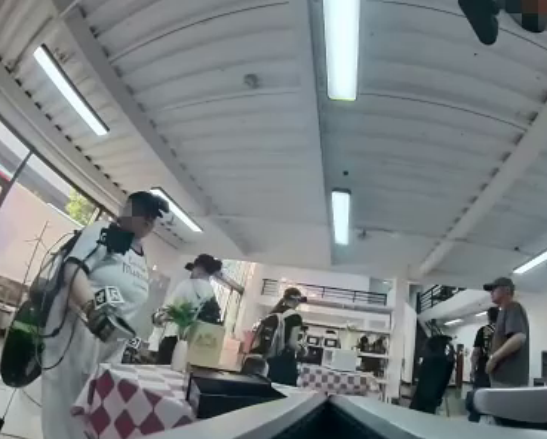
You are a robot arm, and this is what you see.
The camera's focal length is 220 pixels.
(1) closer one? point (x=200, y=97) / the box @ (x=233, y=387)
Answer in a sentence.
Solution: Between the box @ (x=233, y=387) and point (x=200, y=97), the nearer to the camera turns out to be the box @ (x=233, y=387).
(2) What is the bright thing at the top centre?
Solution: It is a long ceiling light.
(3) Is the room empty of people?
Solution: No, several people are there.
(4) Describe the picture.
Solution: Several people, some wearing caps and backpacks, stand in a bright room with a white ceiling, long lights and checkered tablecloths.
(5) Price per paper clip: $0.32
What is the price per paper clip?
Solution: $0.32
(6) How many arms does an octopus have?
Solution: An octopus has eight arms.
